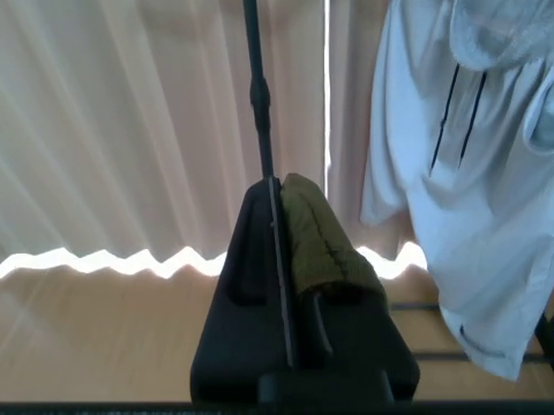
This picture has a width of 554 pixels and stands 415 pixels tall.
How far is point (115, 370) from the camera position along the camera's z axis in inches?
43.40

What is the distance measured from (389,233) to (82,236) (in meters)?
1.05

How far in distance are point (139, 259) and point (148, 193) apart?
369mm

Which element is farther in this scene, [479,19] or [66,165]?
[66,165]

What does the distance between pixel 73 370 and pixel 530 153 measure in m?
1.26

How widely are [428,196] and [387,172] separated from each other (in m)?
0.18

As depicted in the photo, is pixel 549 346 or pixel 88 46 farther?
pixel 549 346

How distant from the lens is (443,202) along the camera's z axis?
71.9 centimetres

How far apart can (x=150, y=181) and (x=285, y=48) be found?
55.5cm

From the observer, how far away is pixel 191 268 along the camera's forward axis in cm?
135.2

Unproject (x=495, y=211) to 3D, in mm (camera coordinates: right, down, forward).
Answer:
(343, 6, 614)

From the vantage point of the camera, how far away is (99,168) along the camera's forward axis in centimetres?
106.0

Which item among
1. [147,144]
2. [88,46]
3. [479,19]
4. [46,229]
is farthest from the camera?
[46,229]

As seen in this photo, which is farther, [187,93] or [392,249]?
[392,249]

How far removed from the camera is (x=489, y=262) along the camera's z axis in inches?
26.06

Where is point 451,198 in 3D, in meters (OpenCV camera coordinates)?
(0.311, -0.016, 0.692)

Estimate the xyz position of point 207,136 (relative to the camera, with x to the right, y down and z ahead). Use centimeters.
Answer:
(-18.6, -18.9, 98.7)

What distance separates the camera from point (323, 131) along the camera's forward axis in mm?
960

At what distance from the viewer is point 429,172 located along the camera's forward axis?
2.392 ft

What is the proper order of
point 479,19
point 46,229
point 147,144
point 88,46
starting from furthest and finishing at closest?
1. point 46,229
2. point 147,144
3. point 88,46
4. point 479,19

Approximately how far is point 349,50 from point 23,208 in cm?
110.3

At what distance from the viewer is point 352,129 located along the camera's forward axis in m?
0.96

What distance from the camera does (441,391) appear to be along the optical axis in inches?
41.10
